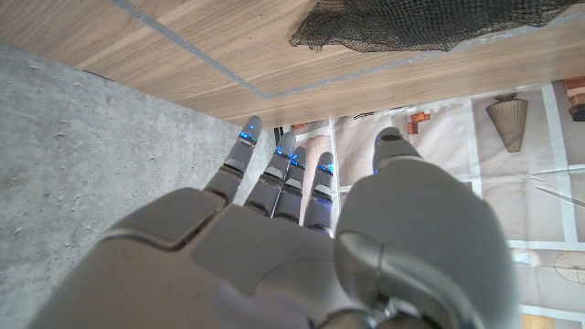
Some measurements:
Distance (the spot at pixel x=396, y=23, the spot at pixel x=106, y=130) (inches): 21.5
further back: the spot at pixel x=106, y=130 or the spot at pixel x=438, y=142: spot at pixel x=438, y=142
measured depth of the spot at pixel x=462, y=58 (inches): 14.6
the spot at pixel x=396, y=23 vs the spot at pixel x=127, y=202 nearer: spot at pixel x=396, y=23
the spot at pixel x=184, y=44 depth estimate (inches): 12.4
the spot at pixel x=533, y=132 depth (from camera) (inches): 18.8
